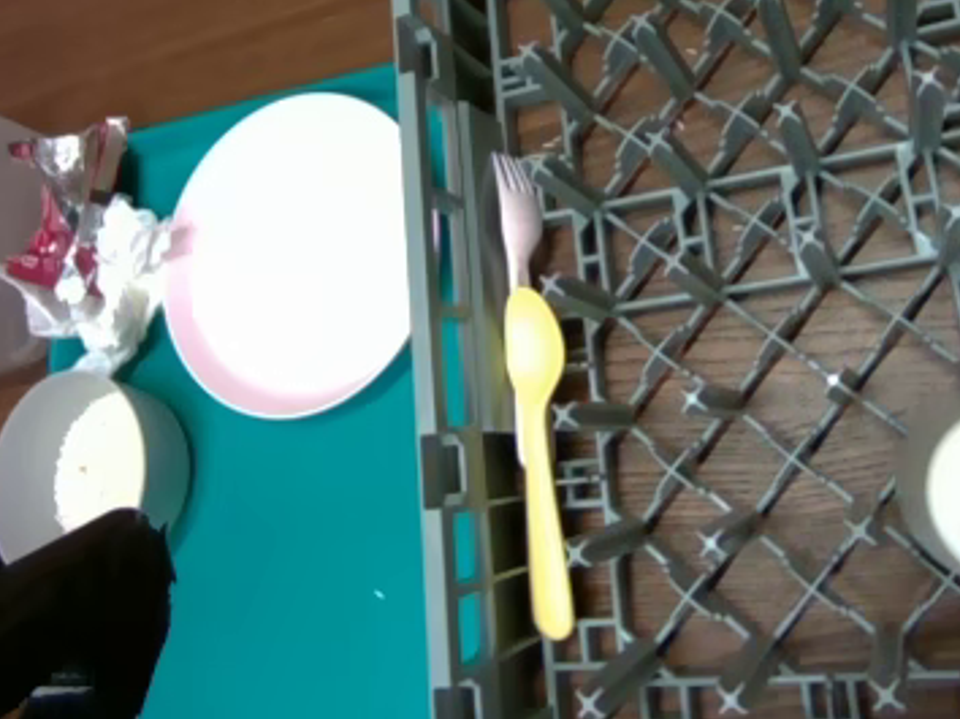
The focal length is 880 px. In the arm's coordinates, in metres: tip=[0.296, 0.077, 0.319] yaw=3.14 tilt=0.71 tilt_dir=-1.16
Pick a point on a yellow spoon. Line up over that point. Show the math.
Yellow spoon: pixel (532, 326)
Spot straight below the gripper: (813, 459)
Error right in the image ≈ -0.117 m
Error up in the image ≈ 0.059 m
Image right, in the arm's axes = (cos(yaw), sin(yaw)) = (cos(3.14), sin(3.14)) = (-1.000, 0.002)
Image up, in the arm's axes = (-sin(yaw), cos(yaw)) = (-0.002, -1.000)
Move = error right × image right + error up × image up = -0.117 × (-1.000, 0.002) + 0.059 × (-0.002, -1.000) = (0.117, -0.059) m
Target = tip + move = (0.296, 0.077) + (0.117, -0.059) = (0.413, 0.018) m
Distance to move = √(0.117² + (-0.059)²) = 0.131 m
Already lined up (within 0.02 m)? 0.131 ≥ 0.02, so no
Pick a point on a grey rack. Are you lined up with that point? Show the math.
Grey rack: pixel (947, 52)
Spot straight below the gripper: (813, 459)
Error right in the image ≈ 0.069 m
Error up in the image ≈ 0.179 m
Image right, in the arm's axes = (cos(yaw), sin(yaw)) = (cos(3.14), sin(3.14)) = (-1.000, 0.002)
Image up, in the arm's axes = (-sin(yaw), cos(yaw)) = (-0.002, -1.000)
Move = error right × image right + error up × image up = 0.069 × (-1.000, 0.002) + 0.179 × (-0.002, -1.000) = (-0.069, -0.179) m
Target = tip + move = (0.296, 0.077) + (-0.069, -0.179) = (0.227, -0.102) m
Distance to move = √((-0.069)² + (-0.179)²) = 0.192 m
Lined up (within 0.02 m)? 0.192 ≥ 0.02, so no
